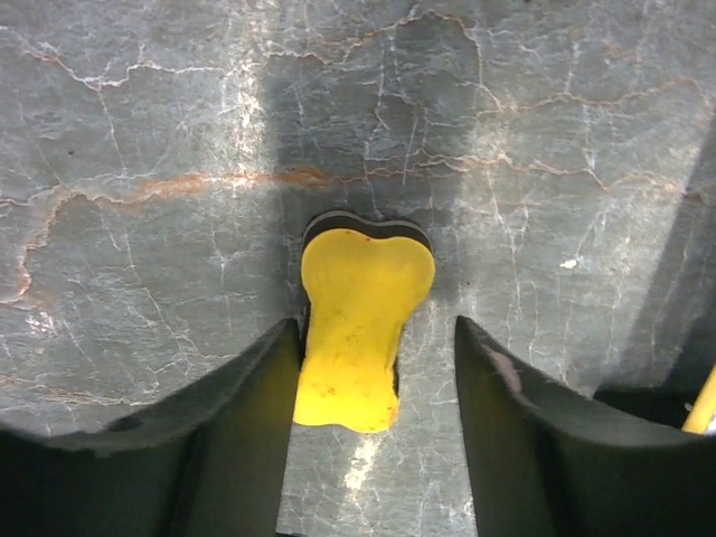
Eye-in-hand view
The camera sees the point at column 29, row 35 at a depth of 4.7 inches.
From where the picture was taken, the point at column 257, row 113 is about 5.0 inches away.
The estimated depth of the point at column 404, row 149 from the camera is 5.2 inches.
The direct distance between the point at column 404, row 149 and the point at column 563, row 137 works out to 1.7 inches.
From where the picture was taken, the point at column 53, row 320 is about 6.3 inches away.
